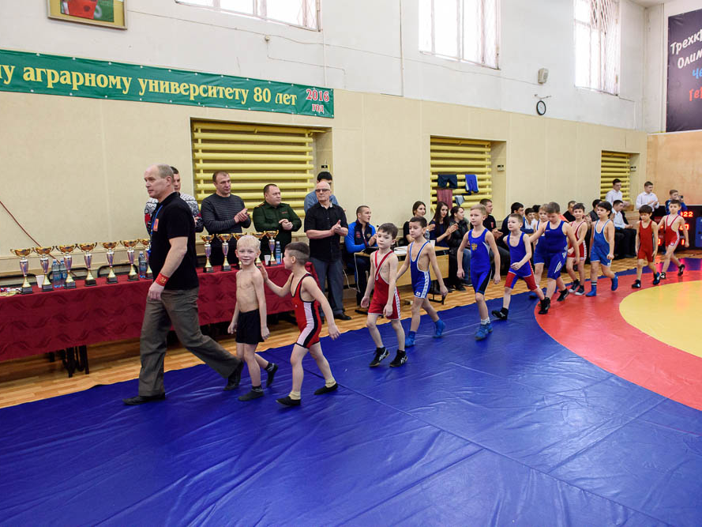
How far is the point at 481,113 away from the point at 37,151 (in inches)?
320

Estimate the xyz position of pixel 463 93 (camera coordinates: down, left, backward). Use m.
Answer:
(-3.44, -2.27, -10.41)

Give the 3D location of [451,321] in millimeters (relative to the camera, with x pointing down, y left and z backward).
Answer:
(777, -1336, -6846)

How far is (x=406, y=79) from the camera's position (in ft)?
30.8

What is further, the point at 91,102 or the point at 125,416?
the point at 91,102

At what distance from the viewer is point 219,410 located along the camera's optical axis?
415 centimetres

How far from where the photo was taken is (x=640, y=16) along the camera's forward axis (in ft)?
48.7

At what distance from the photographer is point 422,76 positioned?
965 centimetres

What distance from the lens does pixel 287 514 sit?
2761mm

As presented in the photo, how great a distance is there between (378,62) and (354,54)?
0.56 m

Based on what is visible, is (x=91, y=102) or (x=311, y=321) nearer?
(x=311, y=321)

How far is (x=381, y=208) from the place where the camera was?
355 inches

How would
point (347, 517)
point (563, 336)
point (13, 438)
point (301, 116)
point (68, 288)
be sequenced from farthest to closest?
point (301, 116)
point (563, 336)
point (68, 288)
point (13, 438)
point (347, 517)

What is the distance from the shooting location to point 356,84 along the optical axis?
8671 millimetres

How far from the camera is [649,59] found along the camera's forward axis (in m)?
15.2

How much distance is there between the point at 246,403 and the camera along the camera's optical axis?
4.29m

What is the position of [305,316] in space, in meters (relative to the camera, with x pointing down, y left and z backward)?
(0.43, 0.37, -4.22)

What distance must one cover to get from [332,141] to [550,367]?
4975 millimetres

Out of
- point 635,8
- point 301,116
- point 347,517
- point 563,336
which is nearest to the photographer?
point 347,517

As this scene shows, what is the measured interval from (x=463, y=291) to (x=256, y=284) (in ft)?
18.2

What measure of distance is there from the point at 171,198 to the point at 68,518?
7.48ft

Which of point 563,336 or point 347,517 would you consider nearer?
point 347,517

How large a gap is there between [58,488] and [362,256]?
5.44m
